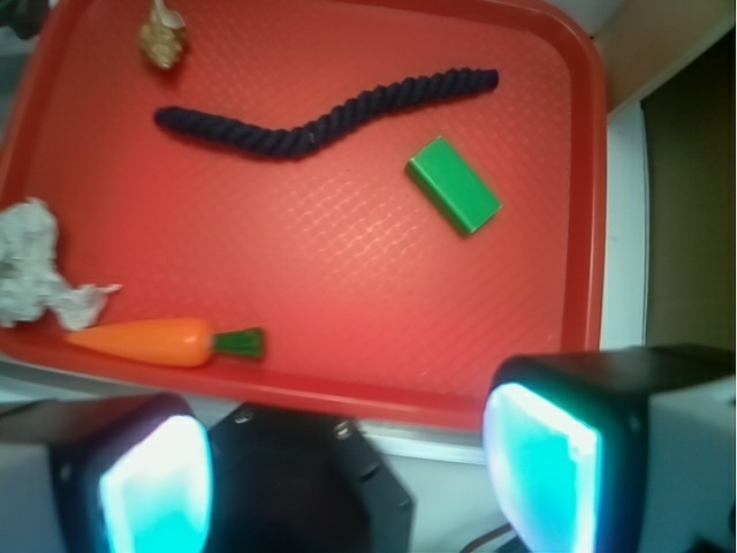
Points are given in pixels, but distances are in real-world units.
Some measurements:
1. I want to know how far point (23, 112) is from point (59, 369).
about 0.179 m
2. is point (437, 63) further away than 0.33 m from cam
no
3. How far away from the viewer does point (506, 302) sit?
about 0.245 m
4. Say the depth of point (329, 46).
about 0.259 m
